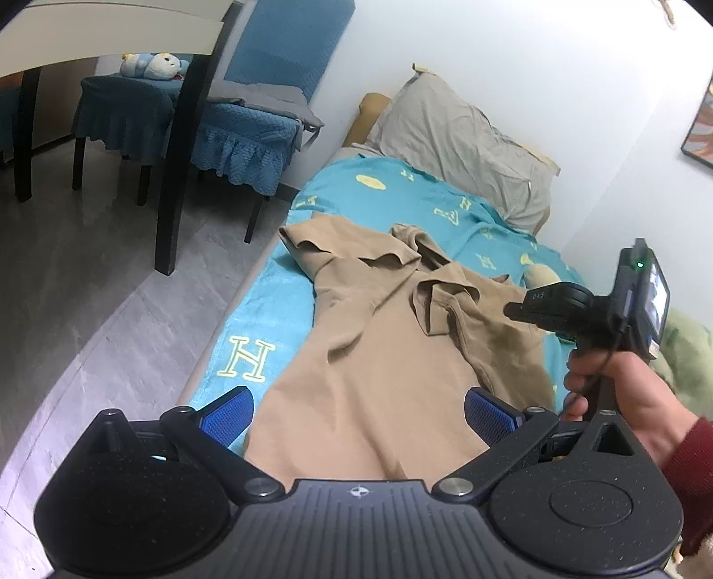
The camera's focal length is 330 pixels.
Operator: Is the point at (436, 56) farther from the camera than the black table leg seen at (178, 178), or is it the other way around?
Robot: The more distant is the point at (436, 56).
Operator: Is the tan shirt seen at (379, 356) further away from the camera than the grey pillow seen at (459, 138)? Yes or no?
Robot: No
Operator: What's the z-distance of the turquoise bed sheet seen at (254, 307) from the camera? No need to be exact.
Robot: Approximately 33 cm.
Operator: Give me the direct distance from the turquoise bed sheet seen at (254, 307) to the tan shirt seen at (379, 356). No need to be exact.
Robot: The distance is about 13 cm.
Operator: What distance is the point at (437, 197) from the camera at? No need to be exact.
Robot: Close to 83 cm.
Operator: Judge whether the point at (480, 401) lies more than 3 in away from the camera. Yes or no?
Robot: Yes
